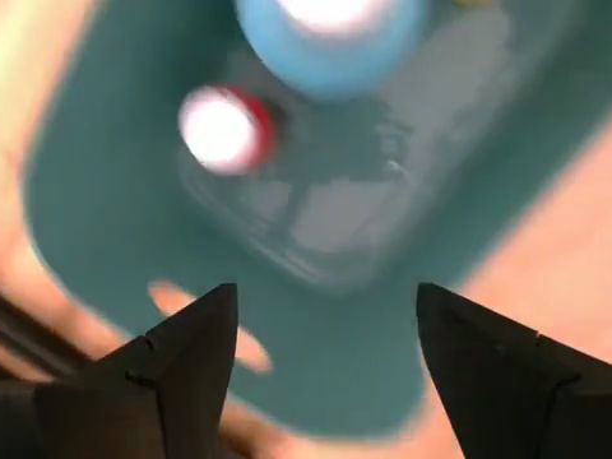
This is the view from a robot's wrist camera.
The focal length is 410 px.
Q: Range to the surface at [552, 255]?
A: 26.8 cm
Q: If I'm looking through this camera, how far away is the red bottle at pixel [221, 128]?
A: 15.4 cm
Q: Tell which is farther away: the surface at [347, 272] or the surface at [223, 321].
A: The surface at [347, 272]
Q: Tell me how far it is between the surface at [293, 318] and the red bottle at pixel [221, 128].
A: 11.9 cm
